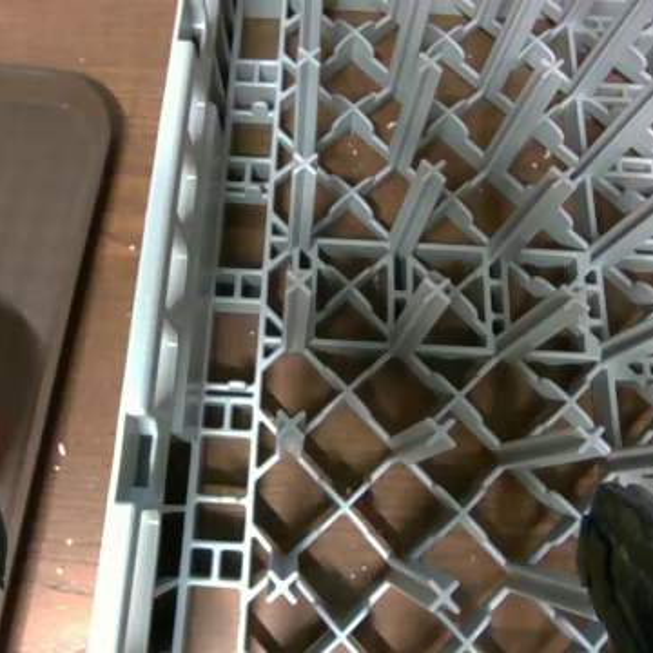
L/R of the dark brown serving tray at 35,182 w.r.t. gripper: left
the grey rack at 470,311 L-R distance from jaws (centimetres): right 9
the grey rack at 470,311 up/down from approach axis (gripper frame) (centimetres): down 5
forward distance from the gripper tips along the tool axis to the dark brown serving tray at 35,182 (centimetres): 27
